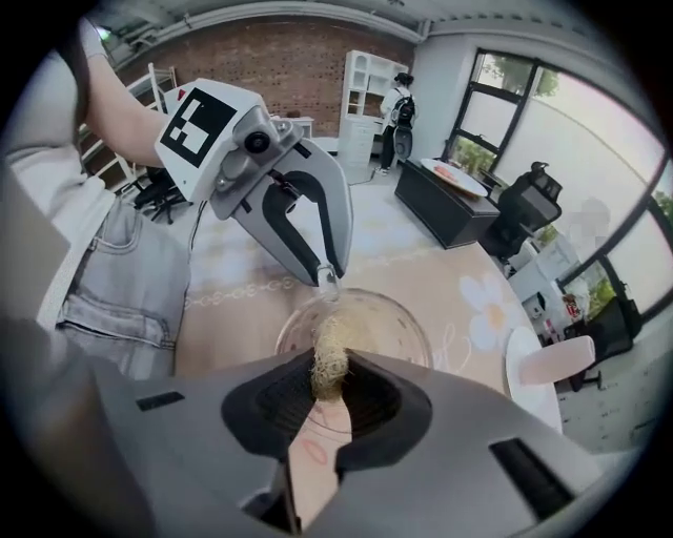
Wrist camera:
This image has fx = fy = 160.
Between the spot at pixel (282, 252) and the spot at pixel (212, 301), which is further from where the shot was taken?
spot at pixel (212, 301)
Find the distance between the spot at pixel (281, 247) and the camera. Use inches. Round it. Leave out the unit.
5
How far does the spot at pixel (325, 132) lie from the point of view of this shot in inches? Round it. Leave out the unit.
90
I need the depth offset of the spot at pixel (460, 176) relative to the spot at pixel (299, 132), please. Use inches. Round it. Leave out the unit.
6
From where this photo was taken, how far away is the spot at pixel (430, 170) in inches? Round it. Leave out the unit.
10
